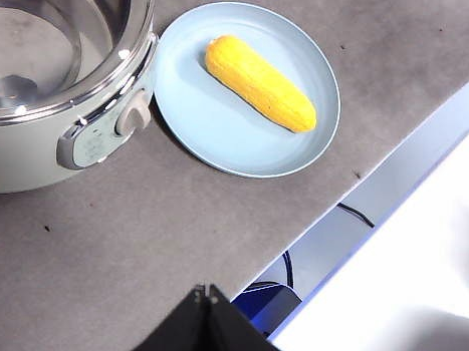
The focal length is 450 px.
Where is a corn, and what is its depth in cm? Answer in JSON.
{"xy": [232, 61], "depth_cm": 44.9}
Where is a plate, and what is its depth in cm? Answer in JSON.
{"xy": [225, 132], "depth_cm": 45.2}
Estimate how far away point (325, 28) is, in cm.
53.3
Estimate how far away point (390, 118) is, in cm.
51.1
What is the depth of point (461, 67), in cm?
56.2
